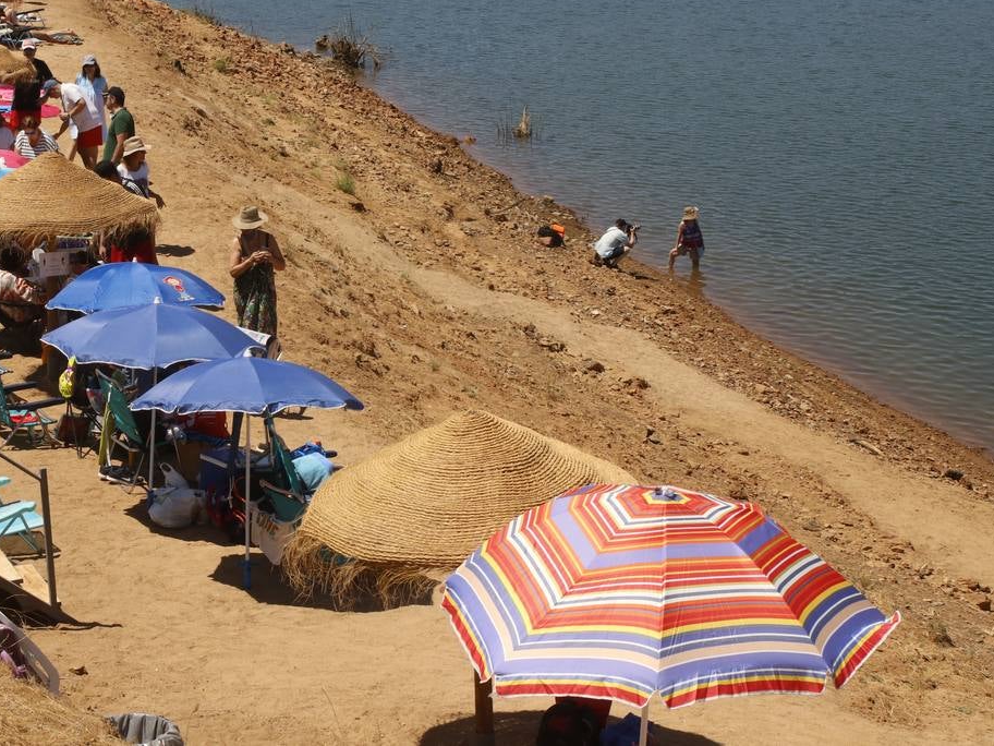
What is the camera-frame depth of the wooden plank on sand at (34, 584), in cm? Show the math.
Opposite edges: (31, 561), (43, 602)
Physical size across the line of sight: about 28.9 cm
Apparent size = sqrt((43 - 31)^2 + (602 - 561)^2) = 43 px
Focal length: about 1520 px
Depth = focal length * physical size / apparent size = 1520 * 28.9 / 43 = 1021.6 cm
